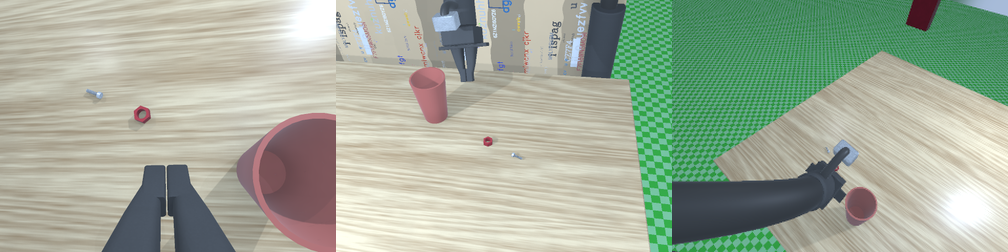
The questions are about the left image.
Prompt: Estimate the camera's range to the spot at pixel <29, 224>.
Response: 21.4 cm

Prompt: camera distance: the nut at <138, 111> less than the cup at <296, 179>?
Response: no

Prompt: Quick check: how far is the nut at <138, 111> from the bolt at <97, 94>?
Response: 5.2 cm

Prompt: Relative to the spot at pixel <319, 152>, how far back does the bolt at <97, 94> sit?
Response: 9.0 cm

